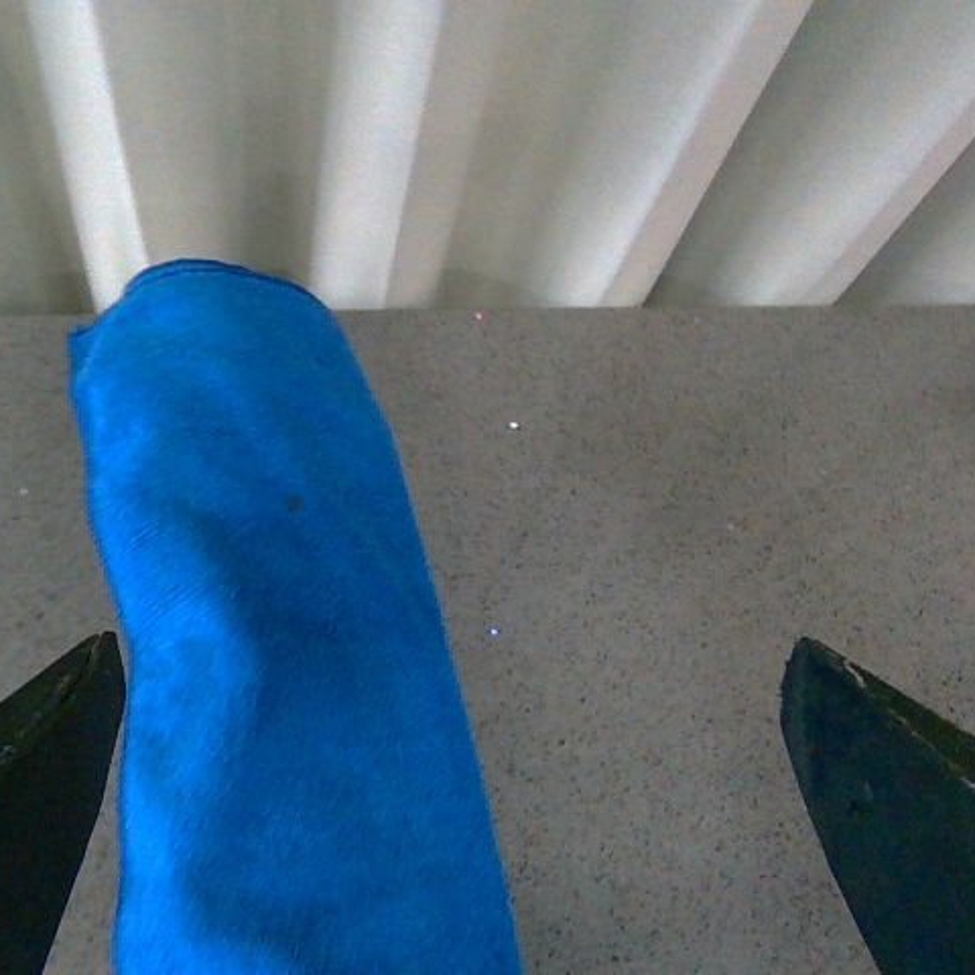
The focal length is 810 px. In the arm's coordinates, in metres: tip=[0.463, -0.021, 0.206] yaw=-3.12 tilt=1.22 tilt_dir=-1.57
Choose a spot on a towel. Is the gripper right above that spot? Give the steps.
Towel: pixel (269, 653)
Where the gripper would land: (358, 938)
Error right in the image ≈ -0.030 m
Error up in the image ≈ 0.074 m
Image right, in the arm's axes = (cos(yaw), sin(yaw)) = (cos(-3.12), sin(-3.12)) = (-1.000, -0.022)
Image up, in the arm's axes = (-sin(yaw), cos(yaw)) = (0.022, -1.000)
Move = error right * image right + error up * image up = -0.030 * (-1.000, -0.022) + 0.074 * (0.022, -1.000) = (0.032, -0.073) m
New position = tip + move = (0.463, -0.021) + (0.032, -0.073) = (0.495, -0.094) m
Distance to move = sqrt(0.032^2 + (-0.073)^2) = 0.080 m
Lined up (within 0.02 m)? 0.080 >= 0.02, so no
